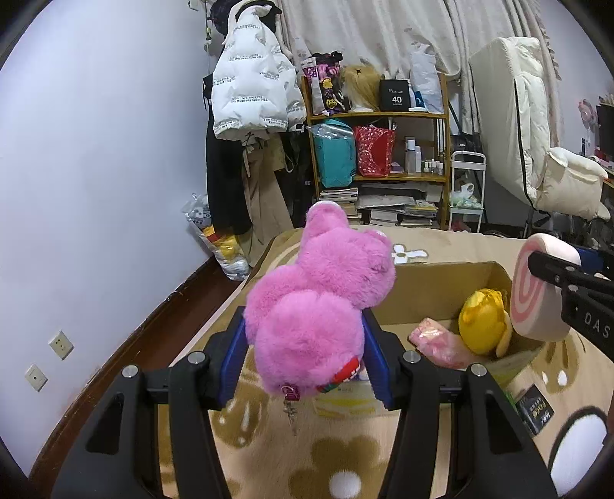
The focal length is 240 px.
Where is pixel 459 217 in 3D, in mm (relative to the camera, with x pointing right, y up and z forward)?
(807, 172, 1026)

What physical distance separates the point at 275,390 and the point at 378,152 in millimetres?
1140

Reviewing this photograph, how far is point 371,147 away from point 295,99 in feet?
1.369

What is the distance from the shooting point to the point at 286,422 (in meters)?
0.219

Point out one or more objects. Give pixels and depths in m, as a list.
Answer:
- pink bear (318, 299): 0.102 m

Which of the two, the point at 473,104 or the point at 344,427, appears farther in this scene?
the point at 473,104

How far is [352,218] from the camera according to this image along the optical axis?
1.200 metres

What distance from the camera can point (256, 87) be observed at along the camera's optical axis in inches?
28.11

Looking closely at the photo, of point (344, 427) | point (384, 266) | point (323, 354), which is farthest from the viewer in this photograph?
point (344, 427)

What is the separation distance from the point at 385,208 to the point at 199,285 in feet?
3.547

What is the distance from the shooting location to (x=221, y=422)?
224mm

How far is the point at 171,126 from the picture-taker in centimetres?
91.4

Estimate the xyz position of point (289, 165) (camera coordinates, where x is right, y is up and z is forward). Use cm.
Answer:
(-7.4, 45.1, 120.1)

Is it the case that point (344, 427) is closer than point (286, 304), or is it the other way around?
point (286, 304)

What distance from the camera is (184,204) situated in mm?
1073

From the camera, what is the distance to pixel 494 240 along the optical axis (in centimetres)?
47.9

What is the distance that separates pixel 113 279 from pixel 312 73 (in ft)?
4.104

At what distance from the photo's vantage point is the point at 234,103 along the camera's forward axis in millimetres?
706
